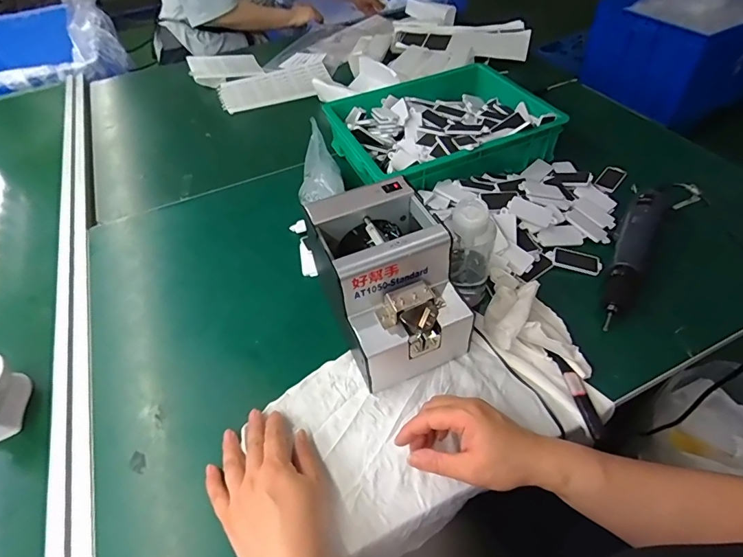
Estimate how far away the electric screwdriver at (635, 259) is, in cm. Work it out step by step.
Opposite edges: (654, 188), (603, 330)
Actual size parallel to the image plane: about 20.0 cm
Size in the image = sqrt((654 - 603)^2 + (330 - 188)^2) = 151 px
Focal length: about 430 px
Distance from the camera = focal length * actual size / size in the image = 430 * 20.0 / 151 = 57.0 cm
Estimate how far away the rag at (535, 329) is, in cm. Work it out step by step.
Opposite edges: (482, 325), (589, 366)
Actual size parallel to the image plane: about 13.4 cm
Size in the image = sqrt((589 - 482)^2 + (366 - 325)^2) = 115 px
Distance from the camera = focal length * actual size / size in the image = 430 * 13.4 / 115 = 50.1 cm
